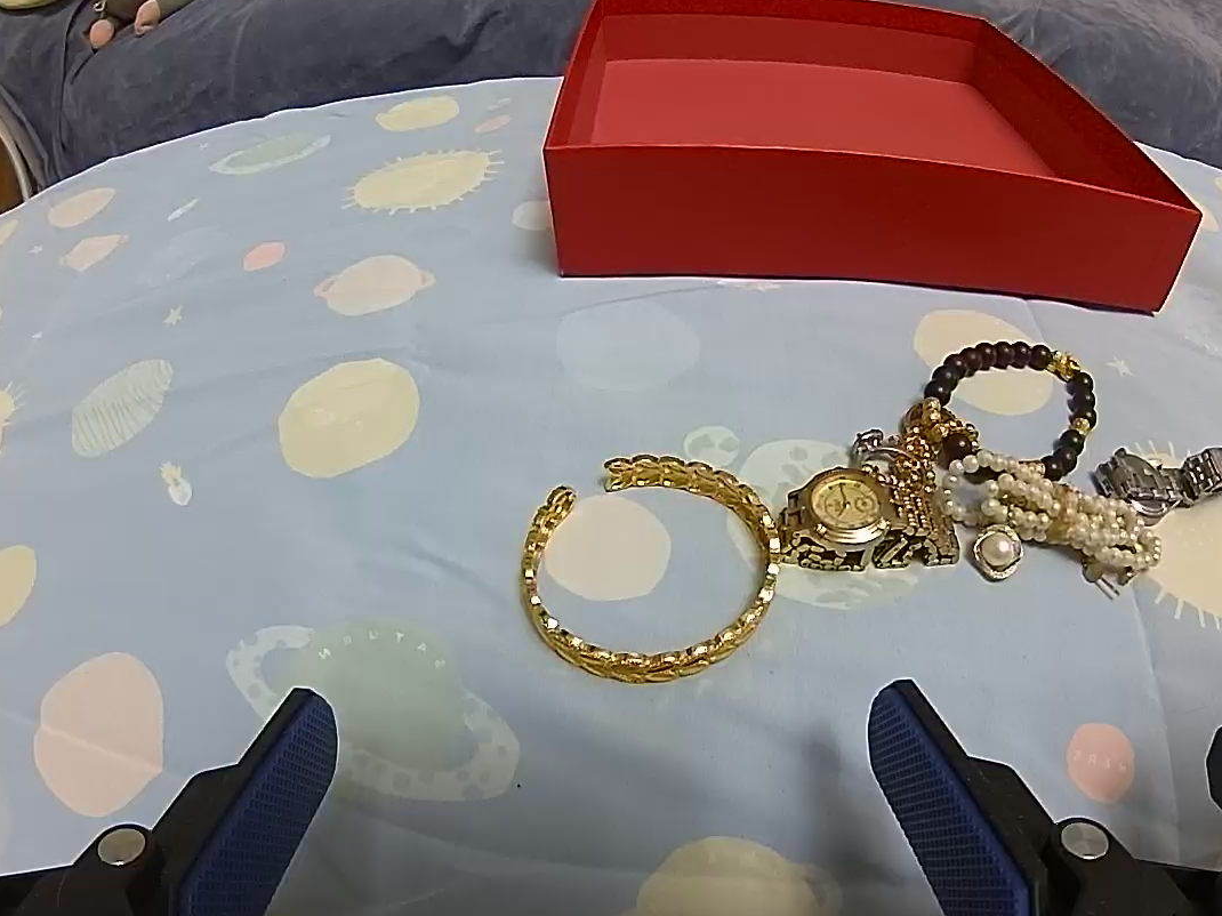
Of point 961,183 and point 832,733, point 832,733 is lower.
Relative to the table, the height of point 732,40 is 0.02 m.
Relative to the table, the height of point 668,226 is 0.02 m.
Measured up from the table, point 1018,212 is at 0.04 m.
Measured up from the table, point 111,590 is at 0.00 m.
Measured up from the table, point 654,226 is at 0.02 m.
